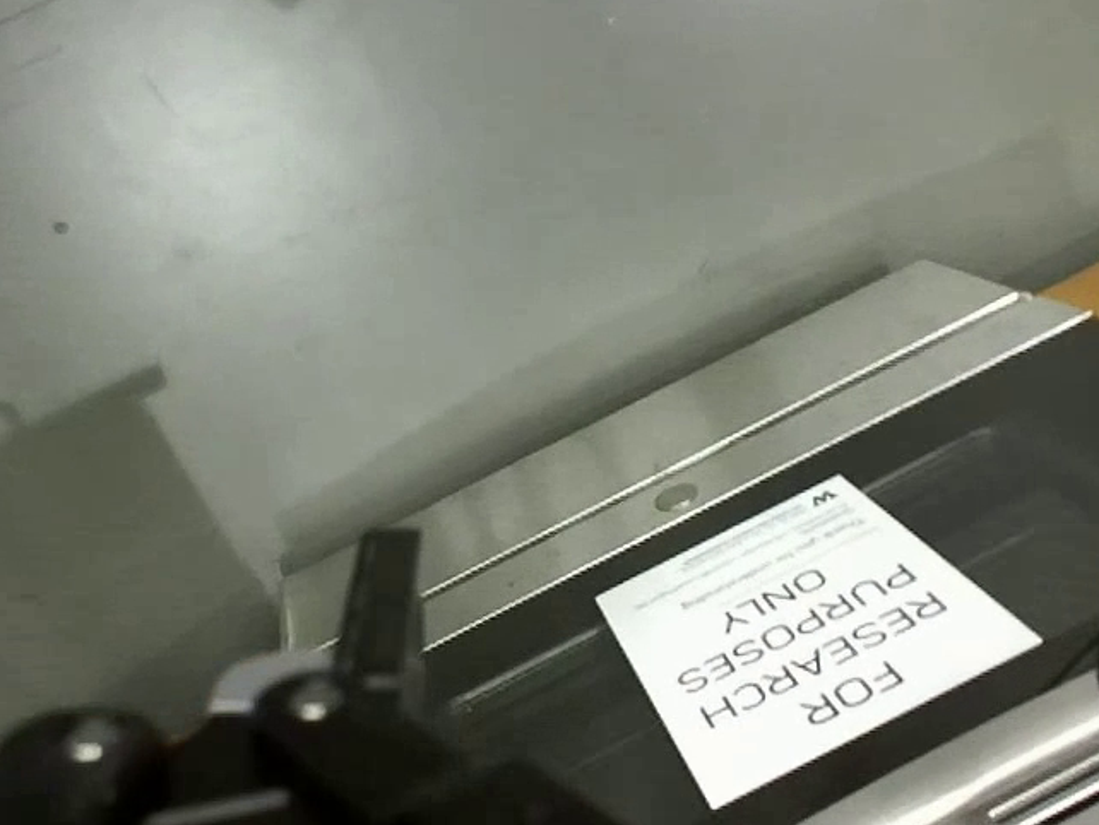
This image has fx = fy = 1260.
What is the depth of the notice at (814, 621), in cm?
84.8
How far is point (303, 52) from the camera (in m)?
1.190
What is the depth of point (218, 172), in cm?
120.6
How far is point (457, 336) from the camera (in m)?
1.310
